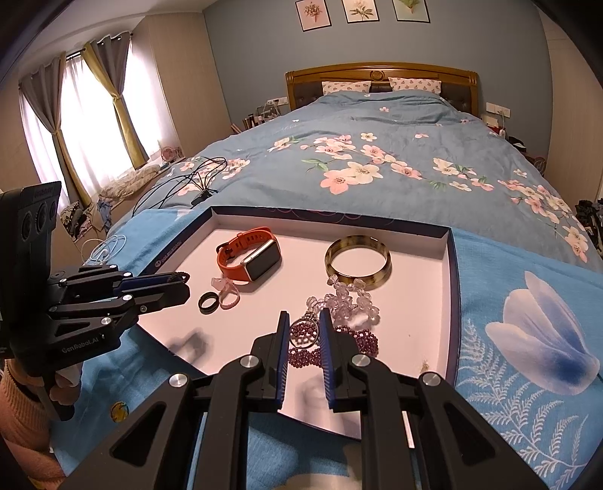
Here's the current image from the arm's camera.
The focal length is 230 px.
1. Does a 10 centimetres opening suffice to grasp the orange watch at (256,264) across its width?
Yes
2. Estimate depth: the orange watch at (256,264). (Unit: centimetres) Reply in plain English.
In camera coordinates, the orange watch at (256,264) has a depth of 21 centimetres.
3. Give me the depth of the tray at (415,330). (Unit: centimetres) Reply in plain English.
The tray at (415,330) lies at roughly 15 centimetres from the camera.
